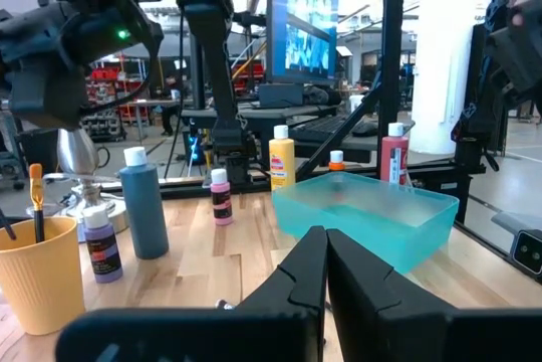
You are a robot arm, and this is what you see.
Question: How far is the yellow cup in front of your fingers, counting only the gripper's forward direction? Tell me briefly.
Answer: 0.173 m ahead.

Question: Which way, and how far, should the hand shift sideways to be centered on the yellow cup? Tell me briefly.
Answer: For the yellow cup: 0.275 m left.

